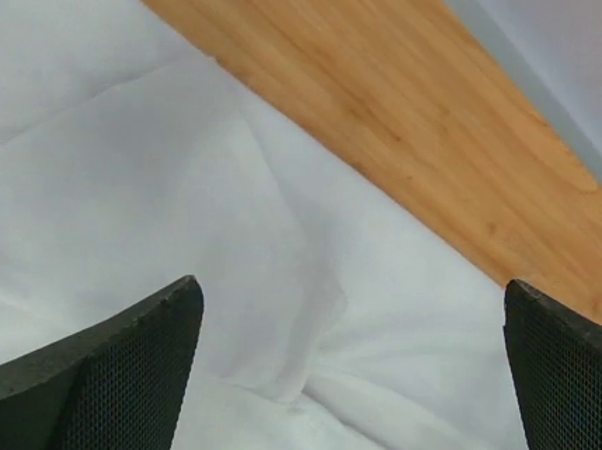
(1) So is the spot at column 326, row 422 further from the camera than 70 cm, would you say? True or false?
Solution: false
(2) What's the range from the camera to the spot at column 486, row 91 (centimetres)? Use a full sentence.
Solution: The picture puts the spot at column 486, row 91 at a depth of 36.5 cm.
(3) How far is the spot at column 288, row 206 from where the picture was taken (centimetres)? Use a full sentence.
Solution: The camera is separated from the spot at column 288, row 206 by 29.6 cm.
(4) Check which of the spot at column 115, row 135 and the spot at column 70, row 370 is farther from the camera. Use a full sentence.
Solution: In terms of distance to the camera, between the spot at column 115, row 135 and the spot at column 70, row 370 the larger belongs to the spot at column 115, row 135.
